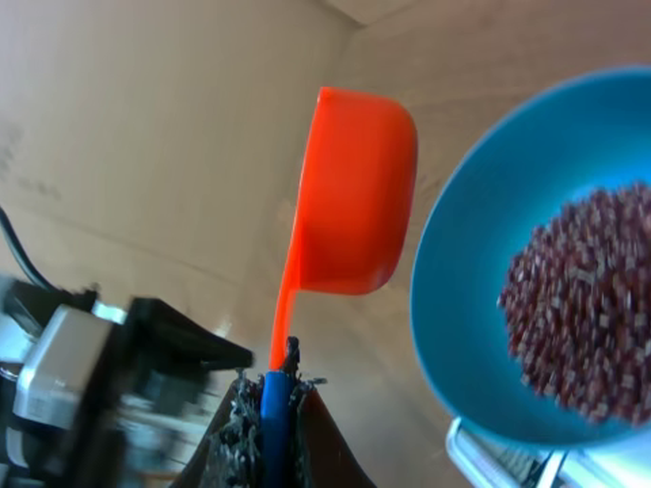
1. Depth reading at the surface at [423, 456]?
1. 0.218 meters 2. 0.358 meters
2
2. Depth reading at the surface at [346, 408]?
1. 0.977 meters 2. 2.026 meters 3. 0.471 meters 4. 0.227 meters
3
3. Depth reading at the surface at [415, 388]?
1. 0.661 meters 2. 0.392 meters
2
